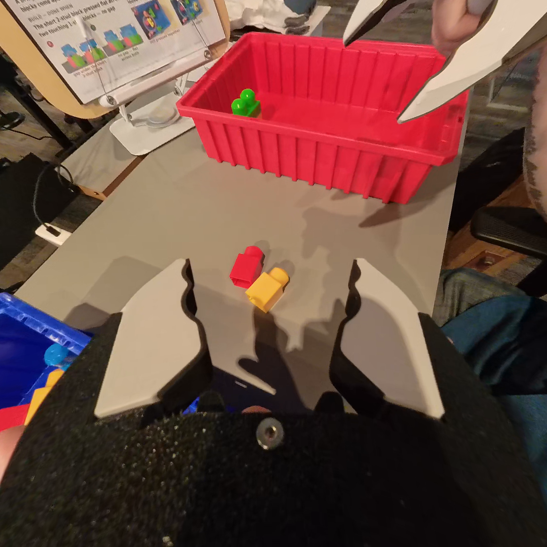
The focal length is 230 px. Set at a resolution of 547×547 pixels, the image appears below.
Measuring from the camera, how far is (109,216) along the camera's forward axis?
420 mm

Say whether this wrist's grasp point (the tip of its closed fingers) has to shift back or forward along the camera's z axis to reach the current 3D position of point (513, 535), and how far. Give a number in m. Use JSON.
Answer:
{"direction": "back", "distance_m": 0.104}

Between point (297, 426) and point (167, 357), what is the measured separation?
1.66 inches

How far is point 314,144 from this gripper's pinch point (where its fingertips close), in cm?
26.9

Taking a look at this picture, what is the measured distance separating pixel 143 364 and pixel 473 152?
6.762 ft

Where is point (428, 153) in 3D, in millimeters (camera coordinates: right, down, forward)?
(189, -147, 281)

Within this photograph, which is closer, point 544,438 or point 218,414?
point 218,414

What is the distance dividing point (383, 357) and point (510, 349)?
43.1cm

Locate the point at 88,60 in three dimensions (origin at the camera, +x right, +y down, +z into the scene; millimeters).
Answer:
(-277, -319, 344)

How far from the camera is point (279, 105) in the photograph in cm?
52.0

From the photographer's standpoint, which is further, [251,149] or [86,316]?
[251,149]

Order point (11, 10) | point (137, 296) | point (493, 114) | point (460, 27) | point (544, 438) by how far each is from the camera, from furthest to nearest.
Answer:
point (493, 114), point (11, 10), point (544, 438), point (460, 27), point (137, 296)

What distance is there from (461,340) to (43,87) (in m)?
0.77

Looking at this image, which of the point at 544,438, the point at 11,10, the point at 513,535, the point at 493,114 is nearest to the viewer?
the point at 513,535

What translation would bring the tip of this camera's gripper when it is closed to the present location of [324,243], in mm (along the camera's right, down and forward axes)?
(80, -37, 212)

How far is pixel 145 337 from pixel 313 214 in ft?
1.14

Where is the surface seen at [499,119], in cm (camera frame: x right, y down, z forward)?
(154.3, -104.9, 156.6)

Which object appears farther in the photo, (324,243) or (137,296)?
(324,243)

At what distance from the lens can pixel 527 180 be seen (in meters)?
0.30

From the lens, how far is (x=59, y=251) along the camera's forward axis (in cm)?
39.4

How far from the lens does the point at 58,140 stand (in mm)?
1575

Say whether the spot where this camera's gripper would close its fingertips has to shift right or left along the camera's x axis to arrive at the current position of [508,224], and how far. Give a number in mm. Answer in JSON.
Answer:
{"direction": "right", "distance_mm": 381}

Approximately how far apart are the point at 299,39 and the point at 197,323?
59.7cm

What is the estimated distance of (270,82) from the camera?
52.4 cm

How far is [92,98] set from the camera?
363mm

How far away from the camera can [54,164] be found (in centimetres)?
42.8

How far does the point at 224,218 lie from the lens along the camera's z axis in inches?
15.52
